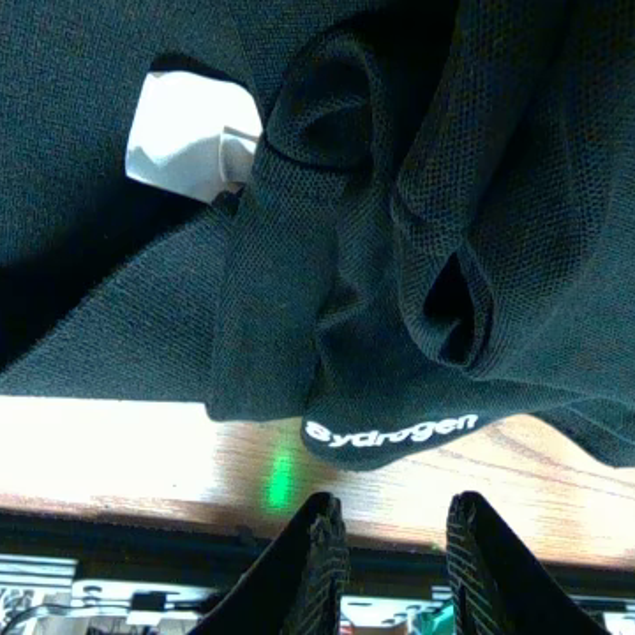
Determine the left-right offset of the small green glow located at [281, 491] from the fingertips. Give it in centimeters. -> 5.6 to the left
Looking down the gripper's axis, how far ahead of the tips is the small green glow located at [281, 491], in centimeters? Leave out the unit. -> 14.1
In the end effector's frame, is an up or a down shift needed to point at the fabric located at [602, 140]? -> up
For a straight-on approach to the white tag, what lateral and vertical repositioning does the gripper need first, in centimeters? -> 4.3 to the left, then 5.5 up
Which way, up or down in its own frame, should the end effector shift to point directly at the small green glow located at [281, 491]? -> down
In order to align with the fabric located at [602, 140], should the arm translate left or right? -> right
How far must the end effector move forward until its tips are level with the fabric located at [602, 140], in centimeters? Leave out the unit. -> 2.9
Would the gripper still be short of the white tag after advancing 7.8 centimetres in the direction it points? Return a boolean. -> false
